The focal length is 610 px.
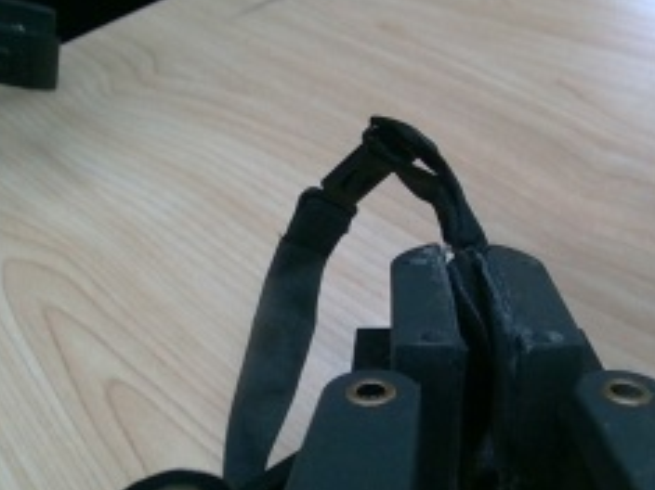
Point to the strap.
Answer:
(285, 299)

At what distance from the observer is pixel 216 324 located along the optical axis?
0.21m

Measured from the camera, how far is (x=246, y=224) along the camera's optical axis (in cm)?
24.4

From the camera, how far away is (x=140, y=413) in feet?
0.62

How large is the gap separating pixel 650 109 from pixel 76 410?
0.24 meters

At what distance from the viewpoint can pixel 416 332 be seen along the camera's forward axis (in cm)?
7.9

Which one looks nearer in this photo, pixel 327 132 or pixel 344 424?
pixel 344 424

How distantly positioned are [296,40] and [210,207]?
0.14 m

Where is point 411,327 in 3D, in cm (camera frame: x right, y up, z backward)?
(1.1, -1.1, -8.0)

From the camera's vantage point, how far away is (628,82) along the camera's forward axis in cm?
26.0

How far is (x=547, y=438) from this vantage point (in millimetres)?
76

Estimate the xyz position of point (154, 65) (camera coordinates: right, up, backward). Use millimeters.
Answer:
(-96, 102, -364)

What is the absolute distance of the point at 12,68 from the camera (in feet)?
0.89

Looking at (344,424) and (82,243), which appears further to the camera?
(82,243)

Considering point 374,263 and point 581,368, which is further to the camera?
point 374,263

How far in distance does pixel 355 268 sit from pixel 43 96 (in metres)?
0.24

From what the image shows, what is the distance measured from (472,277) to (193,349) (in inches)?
5.08

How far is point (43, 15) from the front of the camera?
34.7cm
